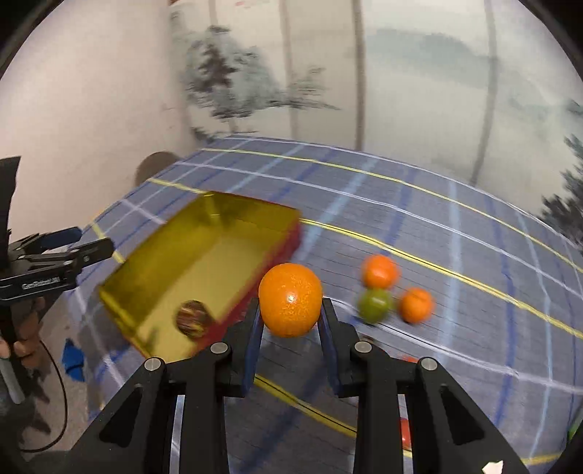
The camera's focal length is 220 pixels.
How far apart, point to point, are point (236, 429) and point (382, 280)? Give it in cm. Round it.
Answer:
About 20 cm
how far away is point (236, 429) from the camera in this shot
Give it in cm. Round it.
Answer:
About 14 cm
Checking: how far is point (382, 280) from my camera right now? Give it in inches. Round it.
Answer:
About 9 in
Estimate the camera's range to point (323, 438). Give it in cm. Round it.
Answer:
About 13 cm
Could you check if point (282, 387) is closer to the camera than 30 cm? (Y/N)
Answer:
Y
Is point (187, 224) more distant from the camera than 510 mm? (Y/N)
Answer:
N
